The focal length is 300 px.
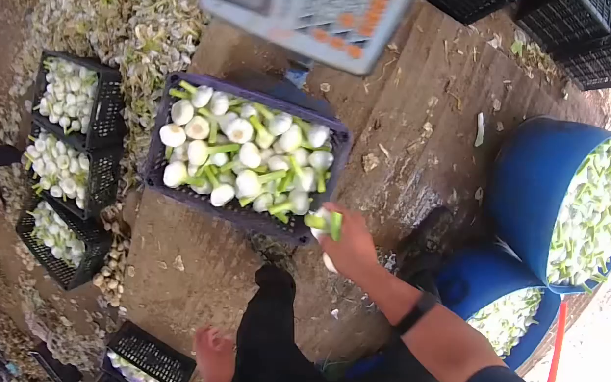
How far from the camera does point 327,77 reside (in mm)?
929

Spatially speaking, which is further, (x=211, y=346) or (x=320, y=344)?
(x=320, y=344)

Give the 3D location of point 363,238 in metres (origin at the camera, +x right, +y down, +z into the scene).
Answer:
(0.098, 0.081, 0.504)

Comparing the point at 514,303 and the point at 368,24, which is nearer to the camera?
the point at 368,24

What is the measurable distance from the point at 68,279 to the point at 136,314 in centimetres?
38.6

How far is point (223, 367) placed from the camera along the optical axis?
50.1 centimetres

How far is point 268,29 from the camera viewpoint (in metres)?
0.33

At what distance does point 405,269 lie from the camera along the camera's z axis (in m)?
1.00

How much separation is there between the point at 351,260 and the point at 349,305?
0.80 meters

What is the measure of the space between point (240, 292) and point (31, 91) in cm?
159.2

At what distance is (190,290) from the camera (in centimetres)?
118.0

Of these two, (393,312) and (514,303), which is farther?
(514,303)

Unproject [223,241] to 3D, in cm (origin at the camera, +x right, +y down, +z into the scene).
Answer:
(-30.6, 19.3, 110.5)

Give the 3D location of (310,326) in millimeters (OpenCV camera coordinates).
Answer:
(25, 590, 1219)

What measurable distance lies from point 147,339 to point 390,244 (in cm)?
125.4

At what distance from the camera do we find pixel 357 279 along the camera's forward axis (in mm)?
459

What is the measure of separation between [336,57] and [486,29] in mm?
1072

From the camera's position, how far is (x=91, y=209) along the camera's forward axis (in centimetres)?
101.7

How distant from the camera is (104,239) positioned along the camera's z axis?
3.890 ft

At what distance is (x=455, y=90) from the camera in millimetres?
935

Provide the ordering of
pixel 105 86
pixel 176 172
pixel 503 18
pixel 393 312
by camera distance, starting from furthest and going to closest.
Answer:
pixel 503 18, pixel 105 86, pixel 176 172, pixel 393 312

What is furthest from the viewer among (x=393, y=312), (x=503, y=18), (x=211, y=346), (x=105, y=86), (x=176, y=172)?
(x=503, y=18)

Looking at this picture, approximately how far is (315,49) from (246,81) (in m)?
0.64
